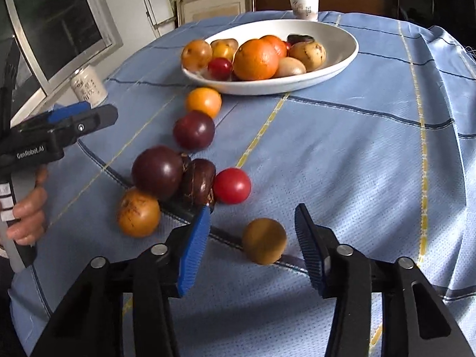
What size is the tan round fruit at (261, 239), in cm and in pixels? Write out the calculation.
True size ≈ 2.7 cm
Edges: (242, 232), (285, 249)
Size in pixels = sqrt((285 - 242)^2 + (249 - 232)^2) = 46 px
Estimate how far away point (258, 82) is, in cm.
20.2
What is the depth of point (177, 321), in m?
0.102
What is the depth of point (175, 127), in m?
0.192
